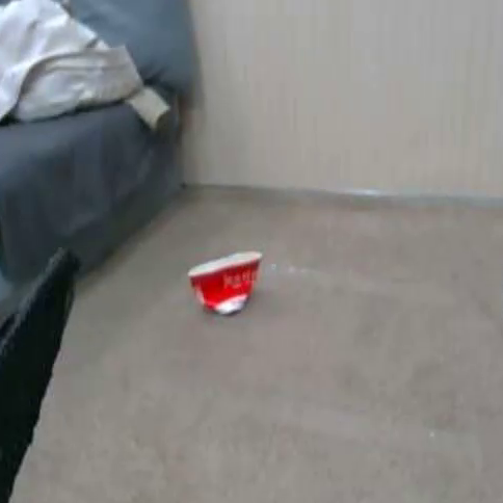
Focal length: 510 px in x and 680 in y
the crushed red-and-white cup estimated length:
133 millimetres.
